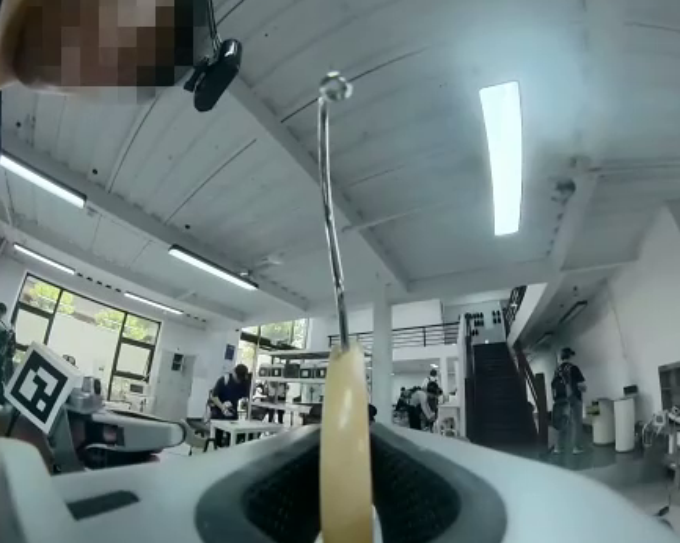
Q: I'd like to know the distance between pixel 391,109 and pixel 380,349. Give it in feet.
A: 8.9 ft
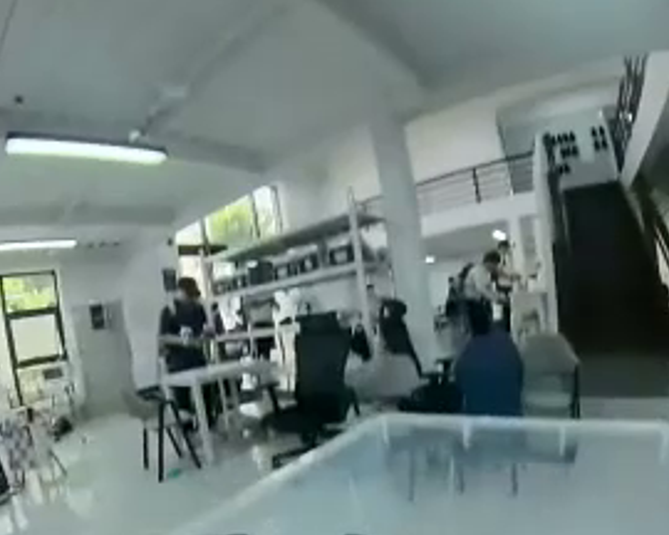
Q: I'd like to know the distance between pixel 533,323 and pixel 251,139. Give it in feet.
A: 11.7 ft
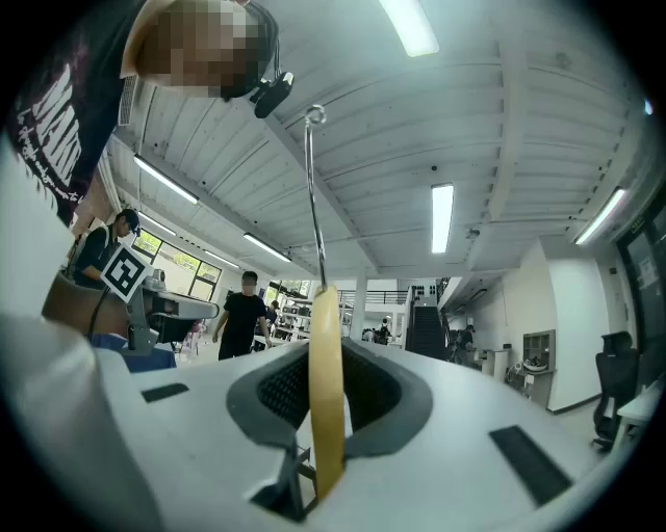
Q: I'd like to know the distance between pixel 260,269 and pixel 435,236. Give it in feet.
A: 15.8 ft
